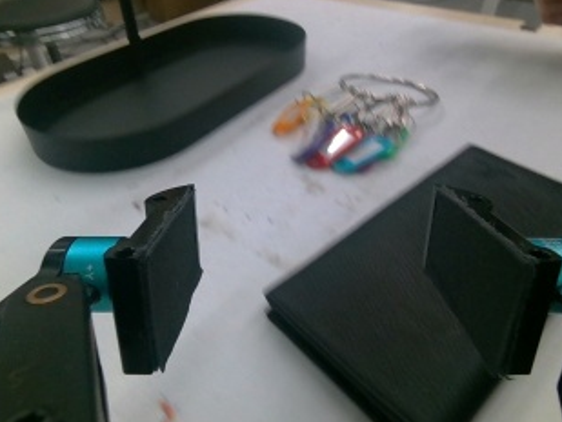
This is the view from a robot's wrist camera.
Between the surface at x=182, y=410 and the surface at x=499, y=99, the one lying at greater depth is the surface at x=499, y=99.
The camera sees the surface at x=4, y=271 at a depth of 21.7 cm.
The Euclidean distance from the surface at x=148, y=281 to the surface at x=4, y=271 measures 19.3 cm.
